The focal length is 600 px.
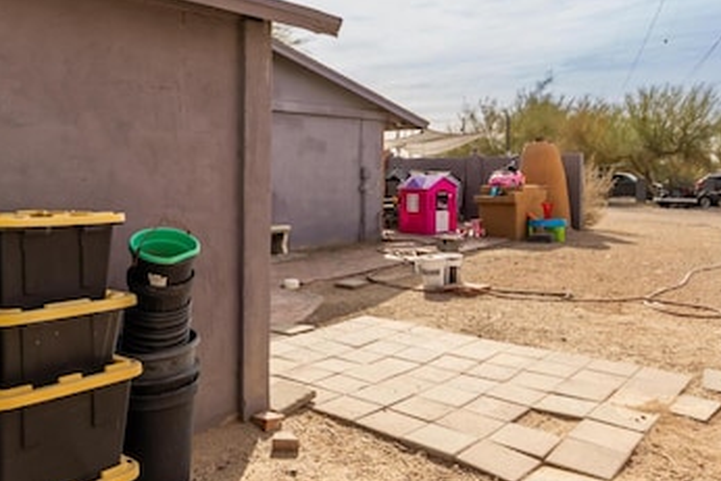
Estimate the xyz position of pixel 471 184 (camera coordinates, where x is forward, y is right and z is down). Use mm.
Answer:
(18427, 3300, -1776)

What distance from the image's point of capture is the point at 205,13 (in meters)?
3.48

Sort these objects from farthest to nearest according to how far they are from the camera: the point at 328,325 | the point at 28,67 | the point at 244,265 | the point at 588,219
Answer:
the point at 588,219
the point at 328,325
the point at 244,265
the point at 28,67

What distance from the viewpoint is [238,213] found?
3894mm

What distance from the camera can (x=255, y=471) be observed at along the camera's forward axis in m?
3.45

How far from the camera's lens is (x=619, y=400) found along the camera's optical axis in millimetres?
4679

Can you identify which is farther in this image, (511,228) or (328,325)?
(511,228)

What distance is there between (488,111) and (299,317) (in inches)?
1071

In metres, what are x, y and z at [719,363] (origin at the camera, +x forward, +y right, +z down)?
(5.68, 3.10, 1.03)

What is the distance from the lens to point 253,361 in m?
4.03

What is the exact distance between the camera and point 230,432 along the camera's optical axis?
3.88 meters

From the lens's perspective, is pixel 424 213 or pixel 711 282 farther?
pixel 424 213

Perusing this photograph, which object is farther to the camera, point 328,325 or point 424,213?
point 424,213

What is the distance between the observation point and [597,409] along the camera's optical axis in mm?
4478

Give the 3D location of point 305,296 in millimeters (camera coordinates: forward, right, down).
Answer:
(7932, -750, 703)

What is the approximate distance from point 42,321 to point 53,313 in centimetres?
5

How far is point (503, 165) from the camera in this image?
17761 mm

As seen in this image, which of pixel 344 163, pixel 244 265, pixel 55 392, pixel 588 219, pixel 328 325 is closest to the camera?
pixel 55 392

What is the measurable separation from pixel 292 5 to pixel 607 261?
29.8 feet

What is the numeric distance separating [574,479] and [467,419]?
85 centimetres

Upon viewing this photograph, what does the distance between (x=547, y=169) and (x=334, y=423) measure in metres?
12.5

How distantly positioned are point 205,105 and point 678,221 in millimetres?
18563

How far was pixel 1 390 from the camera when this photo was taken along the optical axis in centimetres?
214
